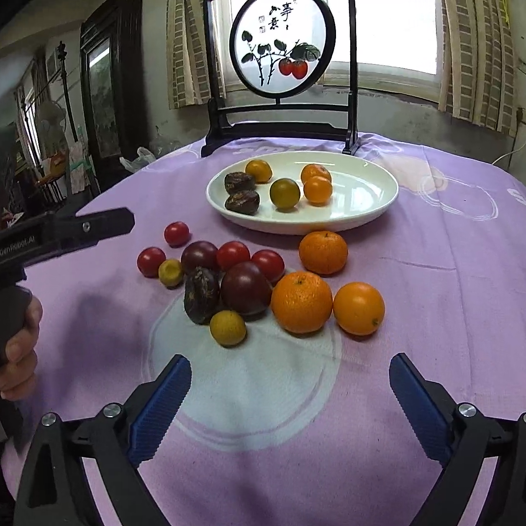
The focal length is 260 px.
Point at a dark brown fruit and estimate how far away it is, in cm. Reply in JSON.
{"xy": [202, 289], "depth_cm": 18.5}
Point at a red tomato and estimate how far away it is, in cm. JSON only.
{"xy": [232, 254], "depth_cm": 21.0}
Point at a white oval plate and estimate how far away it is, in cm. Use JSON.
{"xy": [365, 189], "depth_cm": 34.1}
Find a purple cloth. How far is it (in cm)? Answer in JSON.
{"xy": [493, 310], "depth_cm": 18.9}
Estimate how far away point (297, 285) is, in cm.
17.9
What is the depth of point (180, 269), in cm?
22.7
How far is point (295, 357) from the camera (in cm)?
17.8
